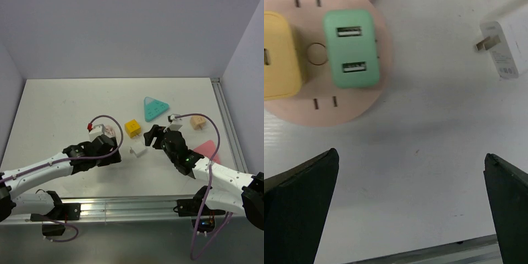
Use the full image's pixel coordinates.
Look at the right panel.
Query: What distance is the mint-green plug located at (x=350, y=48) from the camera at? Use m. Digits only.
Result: 0.136
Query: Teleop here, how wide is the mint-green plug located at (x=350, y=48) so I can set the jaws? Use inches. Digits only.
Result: 1.0
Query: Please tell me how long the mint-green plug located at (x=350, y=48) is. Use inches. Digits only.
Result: 1.6
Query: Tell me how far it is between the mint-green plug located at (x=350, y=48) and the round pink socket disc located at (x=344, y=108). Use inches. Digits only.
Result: 2.4
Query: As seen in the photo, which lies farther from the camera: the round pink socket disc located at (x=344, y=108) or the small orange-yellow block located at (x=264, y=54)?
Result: round pink socket disc
